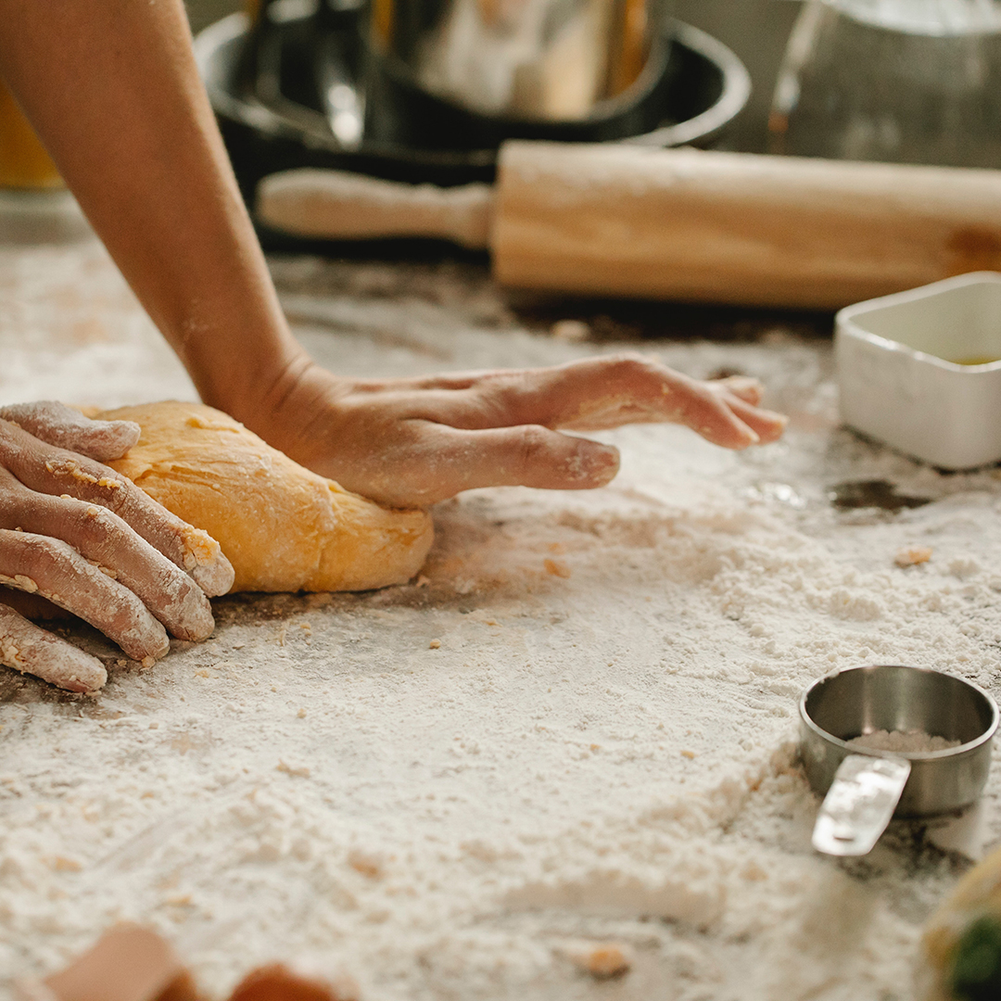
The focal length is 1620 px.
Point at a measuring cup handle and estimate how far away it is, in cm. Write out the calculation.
Pixel: (859, 804)
Opposite edges: (825, 854), (891, 758)
Apparent size = √((891 − 825)² + (854 − 758)²) = 116 px
Physical size ≈ 3.5 cm
Depth = focal length × physical size ÷ apparent size = 1620 × 3.5 ÷ 116 = 48.9 cm
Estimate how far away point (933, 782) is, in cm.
51.0
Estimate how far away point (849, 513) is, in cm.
72.1
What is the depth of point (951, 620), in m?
0.626
